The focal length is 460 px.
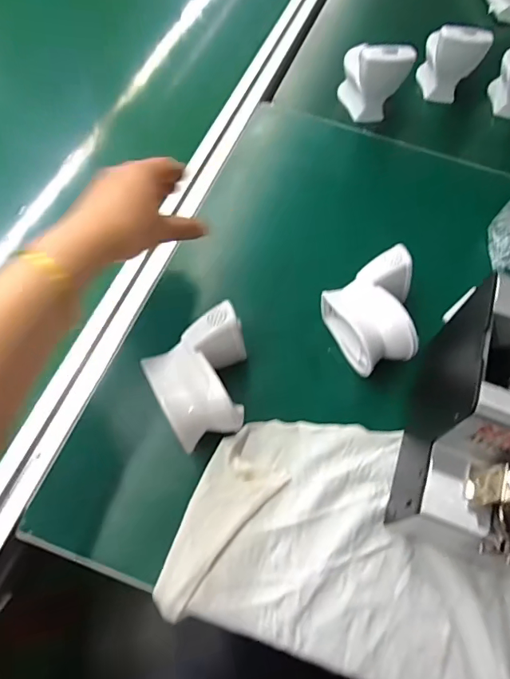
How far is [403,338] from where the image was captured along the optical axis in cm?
41.7

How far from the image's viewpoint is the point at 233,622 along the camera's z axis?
34.9 centimetres

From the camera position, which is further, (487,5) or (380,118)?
(487,5)

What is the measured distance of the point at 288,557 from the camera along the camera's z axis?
373 millimetres

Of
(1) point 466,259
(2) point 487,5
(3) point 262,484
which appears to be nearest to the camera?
(3) point 262,484

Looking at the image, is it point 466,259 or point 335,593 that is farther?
point 466,259

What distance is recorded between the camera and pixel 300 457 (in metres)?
0.414

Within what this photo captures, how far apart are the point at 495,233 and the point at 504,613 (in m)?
0.398

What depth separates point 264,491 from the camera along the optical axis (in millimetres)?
390

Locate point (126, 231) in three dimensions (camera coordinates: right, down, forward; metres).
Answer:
(-0.096, -0.080, 0.342)

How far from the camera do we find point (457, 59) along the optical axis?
2.030ft

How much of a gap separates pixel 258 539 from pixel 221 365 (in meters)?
0.152

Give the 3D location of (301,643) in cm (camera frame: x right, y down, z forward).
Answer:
(3.5, 23.1, 34.6)

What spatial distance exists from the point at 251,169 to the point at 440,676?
0.611m

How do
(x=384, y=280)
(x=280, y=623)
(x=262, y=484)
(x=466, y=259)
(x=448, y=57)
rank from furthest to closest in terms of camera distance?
(x=448, y=57)
(x=466, y=259)
(x=384, y=280)
(x=262, y=484)
(x=280, y=623)

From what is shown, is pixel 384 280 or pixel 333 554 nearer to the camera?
pixel 333 554

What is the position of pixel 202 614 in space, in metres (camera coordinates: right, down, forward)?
(-0.041, 0.213, 0.351)

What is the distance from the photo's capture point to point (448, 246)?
1.876 feet

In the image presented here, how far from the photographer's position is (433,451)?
33.9 cm

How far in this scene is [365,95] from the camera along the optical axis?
602 millimetres

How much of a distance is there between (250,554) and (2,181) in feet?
6.393

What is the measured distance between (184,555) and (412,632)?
0.187m

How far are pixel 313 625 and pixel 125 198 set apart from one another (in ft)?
1.163
